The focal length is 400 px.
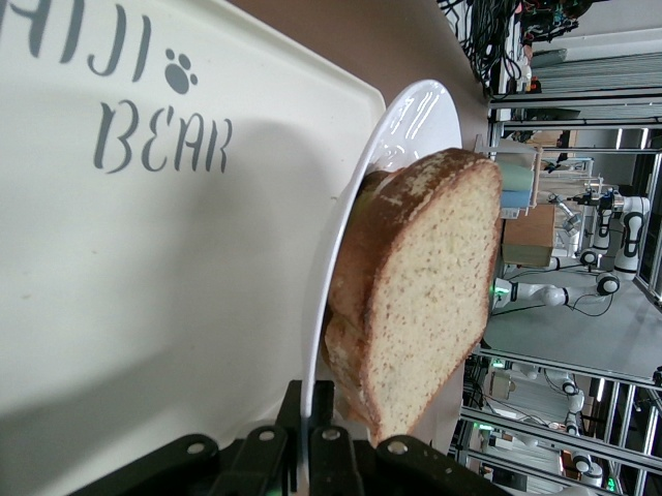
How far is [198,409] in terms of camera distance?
0.224 metres

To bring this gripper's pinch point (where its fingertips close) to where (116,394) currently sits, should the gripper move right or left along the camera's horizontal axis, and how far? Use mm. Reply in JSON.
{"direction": "left", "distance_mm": 86}

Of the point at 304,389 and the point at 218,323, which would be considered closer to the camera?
the point at 304,389

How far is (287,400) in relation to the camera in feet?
0.469

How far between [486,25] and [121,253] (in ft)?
3.731

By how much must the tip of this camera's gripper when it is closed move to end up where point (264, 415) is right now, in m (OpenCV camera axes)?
(-0.040, 0.055, 0.121)

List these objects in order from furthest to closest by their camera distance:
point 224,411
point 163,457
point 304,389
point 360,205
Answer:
1. point 224,411
2. point 360,205
3. point 304,389
4. point 163,457

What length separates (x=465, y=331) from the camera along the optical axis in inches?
8.19

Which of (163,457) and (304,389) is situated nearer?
(163,457)

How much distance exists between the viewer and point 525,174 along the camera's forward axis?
42.72 inches

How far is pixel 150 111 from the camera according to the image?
177 millimetres

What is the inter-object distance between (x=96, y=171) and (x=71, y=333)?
0.212 ft

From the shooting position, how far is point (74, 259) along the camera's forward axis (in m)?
0.154

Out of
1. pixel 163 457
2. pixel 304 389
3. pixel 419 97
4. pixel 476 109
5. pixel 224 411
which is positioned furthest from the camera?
pixel 476 109

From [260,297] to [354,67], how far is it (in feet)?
0.747

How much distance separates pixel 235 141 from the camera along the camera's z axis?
0.750ft

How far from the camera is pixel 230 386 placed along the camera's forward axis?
0.248m

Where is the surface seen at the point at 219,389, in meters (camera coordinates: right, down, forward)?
(-0.068, 0.082, 0.239)

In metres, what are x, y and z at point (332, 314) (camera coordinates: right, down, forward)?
(-0.001, 0.023, 0.151)

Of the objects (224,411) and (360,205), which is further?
(224,411)

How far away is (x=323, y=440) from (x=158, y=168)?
0.140m

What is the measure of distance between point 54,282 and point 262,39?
0.582 ft

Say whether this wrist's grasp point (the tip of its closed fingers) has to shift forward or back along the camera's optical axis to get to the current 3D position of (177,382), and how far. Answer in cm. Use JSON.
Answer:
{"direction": "forward", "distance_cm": 4.4}

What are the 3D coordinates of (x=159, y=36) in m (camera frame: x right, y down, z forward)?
(-0.078, -0.096, 0.177)

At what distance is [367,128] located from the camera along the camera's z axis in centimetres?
39.9

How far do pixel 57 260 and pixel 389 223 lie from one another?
0.403 feet

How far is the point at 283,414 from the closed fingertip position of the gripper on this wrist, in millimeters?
33
